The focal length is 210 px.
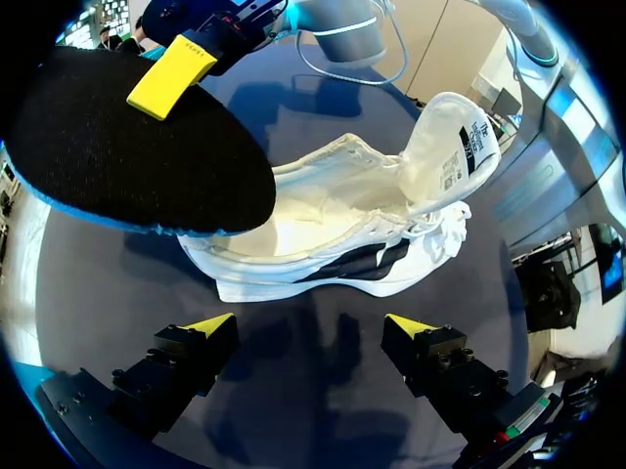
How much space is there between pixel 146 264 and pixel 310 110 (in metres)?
0.35

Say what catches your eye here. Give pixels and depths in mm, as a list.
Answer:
- tongue [450,147]: 100 mm

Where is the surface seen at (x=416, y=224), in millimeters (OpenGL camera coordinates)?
(70, 10, -126)

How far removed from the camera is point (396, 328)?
0.09 m

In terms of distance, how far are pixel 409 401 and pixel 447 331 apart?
169mm

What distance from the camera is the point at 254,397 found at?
14.7 centimetres

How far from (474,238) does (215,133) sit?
35.7cm

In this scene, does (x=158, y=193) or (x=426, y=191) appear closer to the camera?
(x=158, y=193)

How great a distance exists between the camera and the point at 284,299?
19.0 cm

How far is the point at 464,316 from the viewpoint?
20.2cm

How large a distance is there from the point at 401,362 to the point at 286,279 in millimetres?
92

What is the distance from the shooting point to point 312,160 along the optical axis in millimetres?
135

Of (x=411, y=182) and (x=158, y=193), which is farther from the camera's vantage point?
(x=411, y=182)

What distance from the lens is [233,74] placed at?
0.38 metres

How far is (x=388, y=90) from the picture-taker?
0.43 meters

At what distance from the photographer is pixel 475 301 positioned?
213mm

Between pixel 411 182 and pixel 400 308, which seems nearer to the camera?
pixel 411 182

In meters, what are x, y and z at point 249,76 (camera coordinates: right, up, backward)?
(-0.152, 0.403, -0.378)
